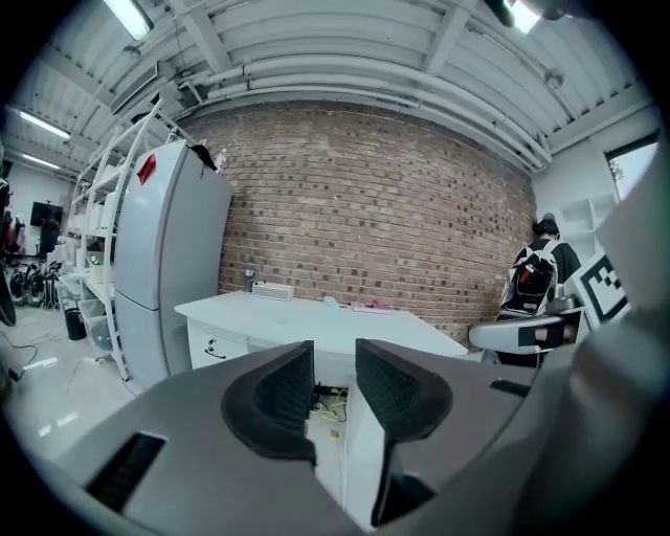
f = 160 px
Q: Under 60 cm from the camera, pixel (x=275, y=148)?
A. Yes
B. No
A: B
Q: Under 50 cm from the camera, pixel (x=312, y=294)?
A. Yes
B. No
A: B
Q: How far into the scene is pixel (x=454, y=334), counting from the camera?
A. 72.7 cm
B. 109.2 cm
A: B
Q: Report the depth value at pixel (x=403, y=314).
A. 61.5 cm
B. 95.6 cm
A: B
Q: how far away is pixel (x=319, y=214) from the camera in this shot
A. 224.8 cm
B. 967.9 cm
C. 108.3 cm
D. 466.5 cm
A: C
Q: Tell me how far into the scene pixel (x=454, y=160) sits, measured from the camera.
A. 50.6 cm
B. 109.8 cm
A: B
